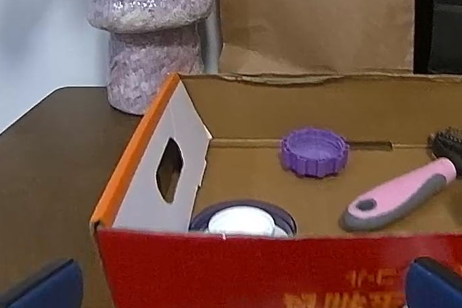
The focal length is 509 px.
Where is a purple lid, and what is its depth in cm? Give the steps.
Pixel: (314, 152)
Edges: (278, 149), (349, 157)
Size in the image = sqrt((349 - 278)^2 + (157 - 149)^2) = 71 px
True size: about 5.7 cm
Distance from the camera = focal length * true size / size in the image = 509 * 5.7 / 71 = 40.9 cm
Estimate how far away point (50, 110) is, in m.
0.55
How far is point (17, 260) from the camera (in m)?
0.31
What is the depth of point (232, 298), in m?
0.24
